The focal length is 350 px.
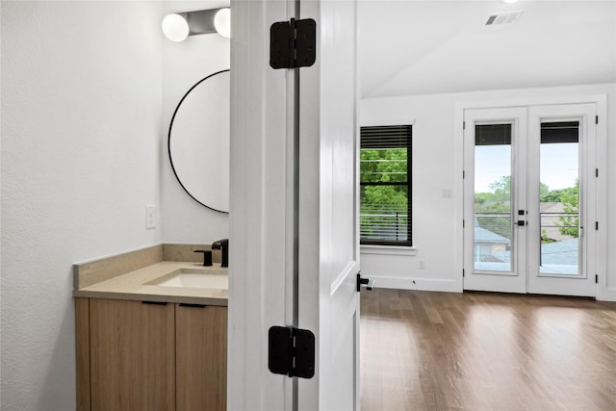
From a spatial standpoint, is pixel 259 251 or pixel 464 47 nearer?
pixel 259 251

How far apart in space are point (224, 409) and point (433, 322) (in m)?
2.50

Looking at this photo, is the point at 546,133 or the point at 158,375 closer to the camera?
the point at 158,375

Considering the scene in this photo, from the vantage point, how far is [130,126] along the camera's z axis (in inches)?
67.9

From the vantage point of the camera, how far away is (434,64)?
153 inches

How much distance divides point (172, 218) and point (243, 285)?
58.5 inches

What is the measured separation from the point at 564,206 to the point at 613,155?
75 cm

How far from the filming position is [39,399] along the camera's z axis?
49.1 inches

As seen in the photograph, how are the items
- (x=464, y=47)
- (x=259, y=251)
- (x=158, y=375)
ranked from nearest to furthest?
(x=259, y=251)
(x=158, y=375)
(x=464, y=47)

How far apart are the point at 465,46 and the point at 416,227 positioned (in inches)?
83.9

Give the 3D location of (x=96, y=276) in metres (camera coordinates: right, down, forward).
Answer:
(-0.91, 0.31, 1.48)

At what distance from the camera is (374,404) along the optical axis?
77.0 inches

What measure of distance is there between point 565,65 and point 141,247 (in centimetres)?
451

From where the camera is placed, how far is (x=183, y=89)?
197 cm

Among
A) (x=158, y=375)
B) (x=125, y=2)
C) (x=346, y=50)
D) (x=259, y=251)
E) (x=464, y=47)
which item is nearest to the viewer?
(x=259, y=251)

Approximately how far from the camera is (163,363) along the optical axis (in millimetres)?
1305

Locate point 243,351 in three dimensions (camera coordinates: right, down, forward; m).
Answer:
(-0.12, 0.28, 0.66)

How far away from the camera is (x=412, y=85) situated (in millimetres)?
4211

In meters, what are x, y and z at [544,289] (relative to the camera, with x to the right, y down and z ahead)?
(2.82, 1.00, 4.12)

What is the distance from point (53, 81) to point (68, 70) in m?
0.09

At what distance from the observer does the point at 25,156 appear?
1188mm

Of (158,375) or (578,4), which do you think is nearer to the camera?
(158,375)

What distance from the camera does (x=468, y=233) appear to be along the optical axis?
14.1ft
